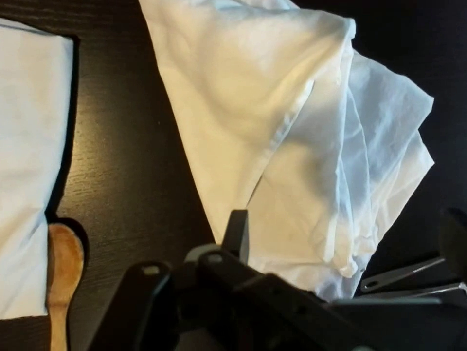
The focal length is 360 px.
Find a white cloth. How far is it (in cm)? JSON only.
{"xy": [18, 57], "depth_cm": 29.6}
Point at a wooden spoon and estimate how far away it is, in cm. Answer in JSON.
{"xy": [65, 254], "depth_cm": 34.9}
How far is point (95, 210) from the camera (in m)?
0.35
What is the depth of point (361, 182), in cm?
37.1
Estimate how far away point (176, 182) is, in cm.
36.6
